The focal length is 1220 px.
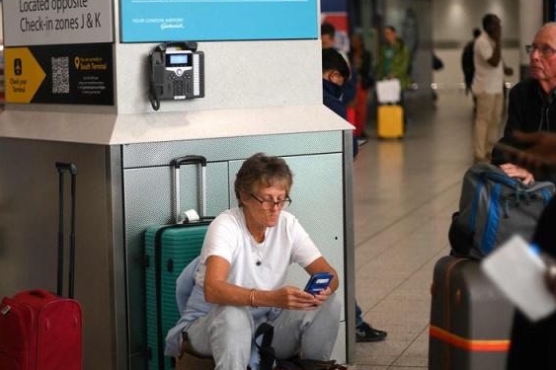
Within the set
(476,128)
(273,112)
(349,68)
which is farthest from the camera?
(476,128)

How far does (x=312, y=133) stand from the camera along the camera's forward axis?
17.7 ft

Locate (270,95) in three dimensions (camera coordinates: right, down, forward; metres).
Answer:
(-0.03, -0.40, 5.36)

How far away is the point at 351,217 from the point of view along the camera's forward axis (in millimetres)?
5526

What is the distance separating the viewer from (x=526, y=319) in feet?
7.68

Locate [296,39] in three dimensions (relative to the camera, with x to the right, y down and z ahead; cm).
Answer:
(8, -65, 543)

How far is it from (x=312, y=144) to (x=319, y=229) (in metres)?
0.38

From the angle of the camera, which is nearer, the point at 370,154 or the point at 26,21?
the point at 26,21

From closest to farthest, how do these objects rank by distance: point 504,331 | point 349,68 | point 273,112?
point 504,331
point 273,112
point 349,68

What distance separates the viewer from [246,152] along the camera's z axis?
5239 mm

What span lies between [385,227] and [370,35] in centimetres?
1570

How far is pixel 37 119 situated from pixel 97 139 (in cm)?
62

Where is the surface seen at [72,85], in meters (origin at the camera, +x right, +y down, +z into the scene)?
(-0.87, -0.42, 5.17)

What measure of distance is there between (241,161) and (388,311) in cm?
173

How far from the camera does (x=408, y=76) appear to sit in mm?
20351

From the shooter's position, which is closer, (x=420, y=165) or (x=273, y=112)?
(x=273, y=112)

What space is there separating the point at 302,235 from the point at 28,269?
5.02 feet

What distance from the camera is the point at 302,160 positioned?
5.37 m

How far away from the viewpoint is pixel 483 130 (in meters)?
14.2

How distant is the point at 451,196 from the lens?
38.1 feet

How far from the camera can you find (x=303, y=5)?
5413 millimetres

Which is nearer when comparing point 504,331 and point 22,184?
point 504,331

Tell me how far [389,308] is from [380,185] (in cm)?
609
